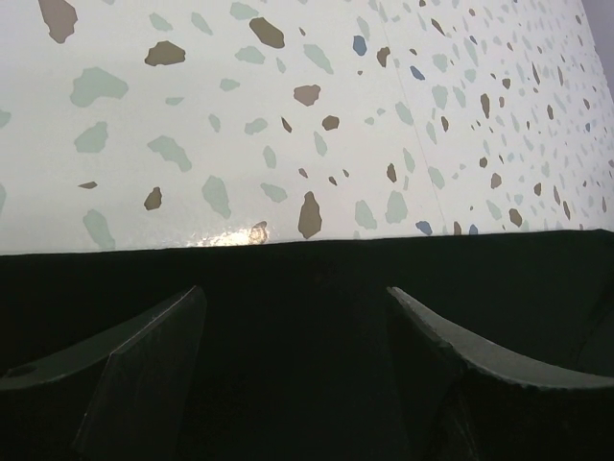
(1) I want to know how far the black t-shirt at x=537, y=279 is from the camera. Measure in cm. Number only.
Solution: 31.3
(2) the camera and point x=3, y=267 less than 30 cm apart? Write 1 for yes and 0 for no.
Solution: 1
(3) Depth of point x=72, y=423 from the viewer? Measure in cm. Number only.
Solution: 6.6
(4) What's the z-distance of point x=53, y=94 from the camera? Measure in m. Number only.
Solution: 0.137
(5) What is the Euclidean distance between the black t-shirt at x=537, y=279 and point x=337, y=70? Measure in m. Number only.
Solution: 0.239
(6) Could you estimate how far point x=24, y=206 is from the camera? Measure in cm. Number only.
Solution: 12.6
